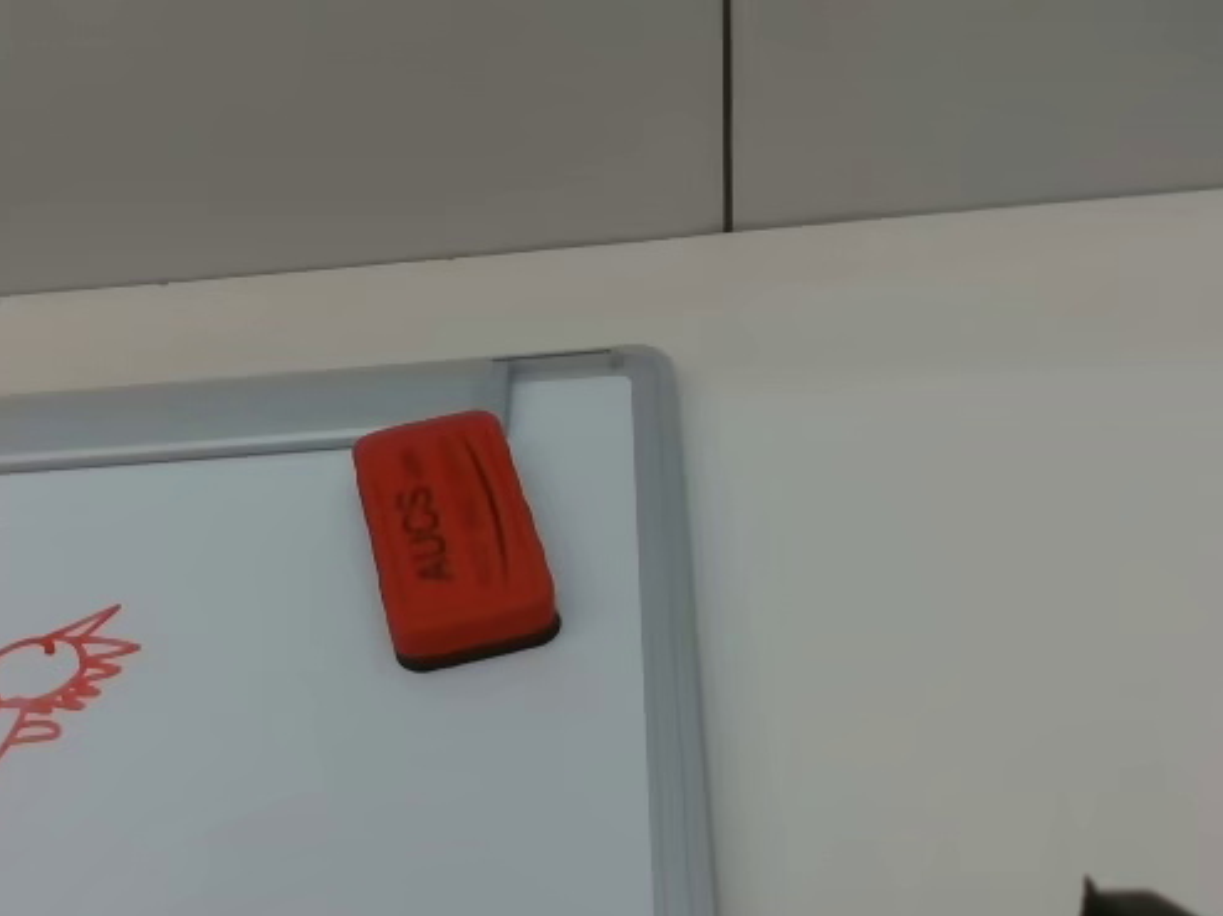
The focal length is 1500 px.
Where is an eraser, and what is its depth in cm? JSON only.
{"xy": [461, 558], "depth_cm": 51.1}
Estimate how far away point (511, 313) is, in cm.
64.5
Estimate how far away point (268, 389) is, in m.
0.612
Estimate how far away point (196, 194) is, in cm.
65.9
